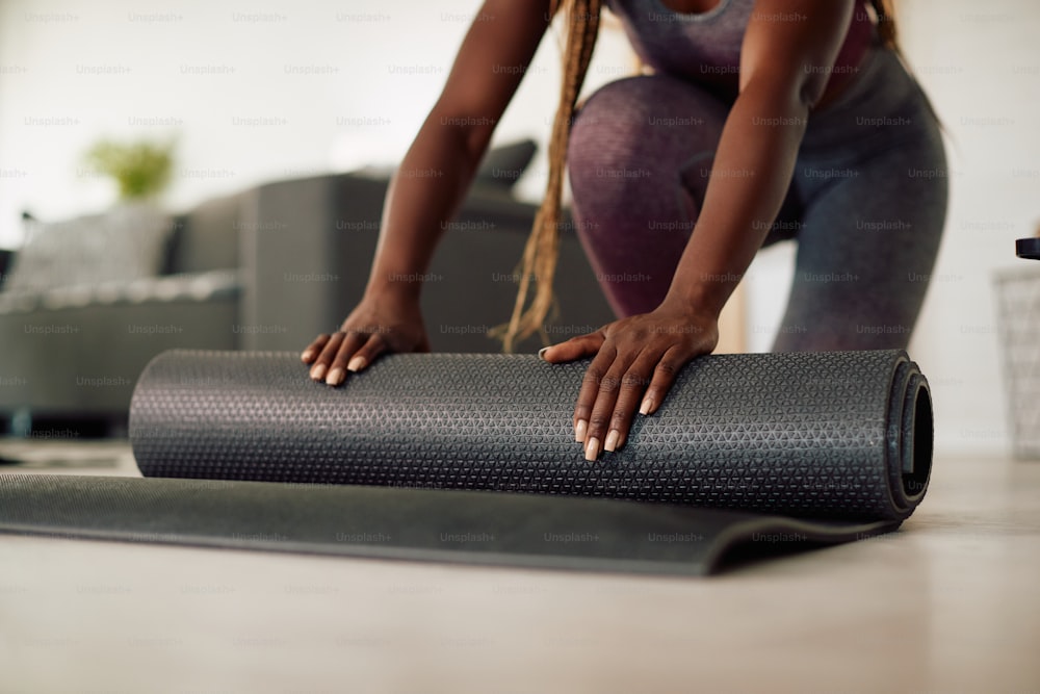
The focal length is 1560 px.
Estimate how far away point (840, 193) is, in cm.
155.2
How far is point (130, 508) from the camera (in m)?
1.106
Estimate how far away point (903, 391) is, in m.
1.096
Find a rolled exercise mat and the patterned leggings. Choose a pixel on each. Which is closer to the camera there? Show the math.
Rolled exercise mat: pixel (529, 438), depth: about 113.8 cm
Patterned leggings: pixel (824, 206), depth: about 156.6 cm
Depths: 113.8 < 156.6
Closer: rolled exercise mat
